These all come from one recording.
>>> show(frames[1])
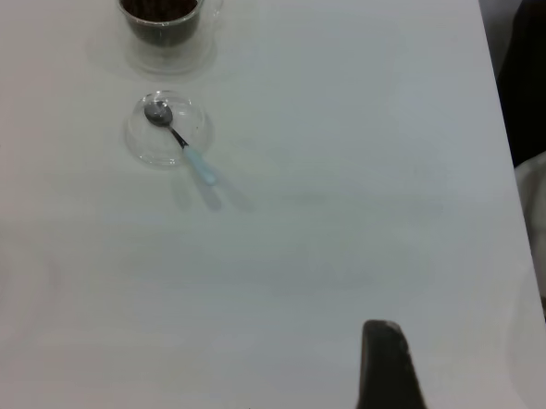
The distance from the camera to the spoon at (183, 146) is 56.7cm.
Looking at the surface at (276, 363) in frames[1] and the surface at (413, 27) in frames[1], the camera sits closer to the surface at (276, 363) in frames[1].
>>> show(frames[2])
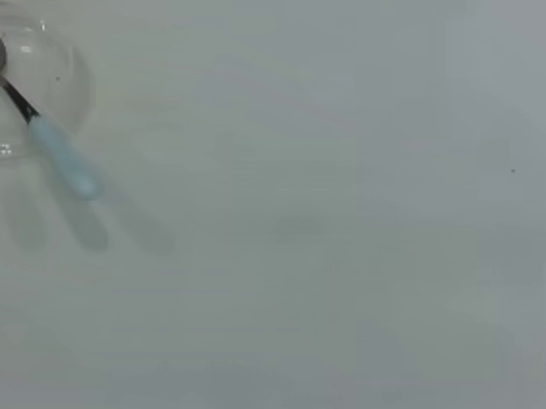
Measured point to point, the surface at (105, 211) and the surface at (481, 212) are 17.7cm apart.
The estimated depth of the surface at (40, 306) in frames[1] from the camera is 47.7cm.
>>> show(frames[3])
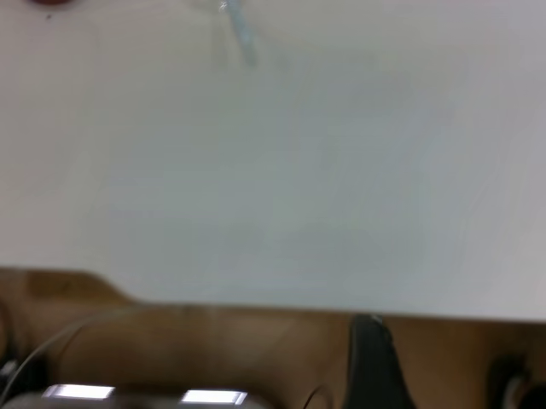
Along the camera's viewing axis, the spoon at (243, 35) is 50.7cm out.
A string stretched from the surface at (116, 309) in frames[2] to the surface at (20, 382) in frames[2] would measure 5.3cm.
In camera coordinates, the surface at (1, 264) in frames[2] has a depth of 52.2cm.
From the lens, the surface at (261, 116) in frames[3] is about 49.5cm away.
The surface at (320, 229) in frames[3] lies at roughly 47.7cm from the camera.
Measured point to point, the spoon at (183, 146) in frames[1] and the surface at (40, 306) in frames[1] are 20.1cm apart.
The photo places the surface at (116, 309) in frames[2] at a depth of 51.5cm.
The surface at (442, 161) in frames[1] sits 57.6cm from the camera.
